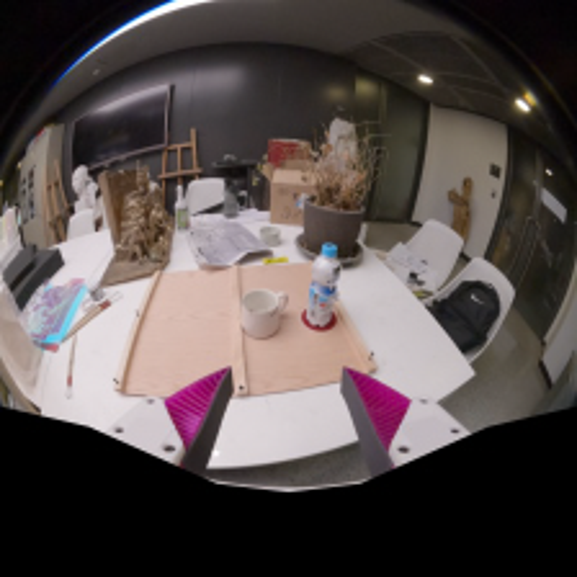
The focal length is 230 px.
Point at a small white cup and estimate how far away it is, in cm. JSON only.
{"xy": [264, 312], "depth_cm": 46.6}
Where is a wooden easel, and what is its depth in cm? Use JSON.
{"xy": [181, 160], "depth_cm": 206.7}
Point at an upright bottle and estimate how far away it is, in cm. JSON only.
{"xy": [323, 287], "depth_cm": 47.3}
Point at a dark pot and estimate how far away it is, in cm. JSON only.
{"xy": [331, 222], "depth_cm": 71.9}
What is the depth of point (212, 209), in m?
1.881
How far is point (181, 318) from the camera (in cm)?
53.6
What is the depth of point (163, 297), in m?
0.593
